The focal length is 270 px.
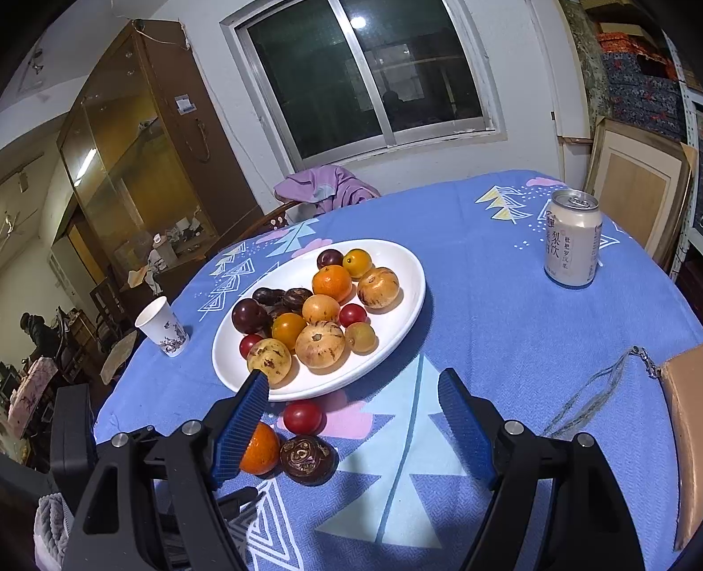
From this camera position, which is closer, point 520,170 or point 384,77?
point 520,170

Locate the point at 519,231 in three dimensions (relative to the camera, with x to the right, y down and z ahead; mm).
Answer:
(236, -79, 328)

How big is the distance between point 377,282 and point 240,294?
0.966ft

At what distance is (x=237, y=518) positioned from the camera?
14.8 cm

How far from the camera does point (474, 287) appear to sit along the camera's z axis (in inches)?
11.01

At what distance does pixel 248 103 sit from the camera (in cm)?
114.8

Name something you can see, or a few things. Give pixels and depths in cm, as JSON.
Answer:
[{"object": "matte drink can", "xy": [571, 238], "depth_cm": 19.4}]

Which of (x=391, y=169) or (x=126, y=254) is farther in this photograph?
(x=126, y=254)

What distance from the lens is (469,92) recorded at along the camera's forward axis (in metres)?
1.038

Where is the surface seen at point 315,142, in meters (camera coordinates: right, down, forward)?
(-0.204, -0.818, 1.404)

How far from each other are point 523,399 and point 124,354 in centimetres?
194.6

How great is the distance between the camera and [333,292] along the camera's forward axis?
308mm

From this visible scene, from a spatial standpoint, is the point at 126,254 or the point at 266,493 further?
the point at 126,254

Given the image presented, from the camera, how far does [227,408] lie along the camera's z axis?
0.265 ft

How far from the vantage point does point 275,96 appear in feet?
4.062

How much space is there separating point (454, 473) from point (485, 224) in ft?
1.117

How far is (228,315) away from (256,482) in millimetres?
224

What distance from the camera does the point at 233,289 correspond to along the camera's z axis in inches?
19.30
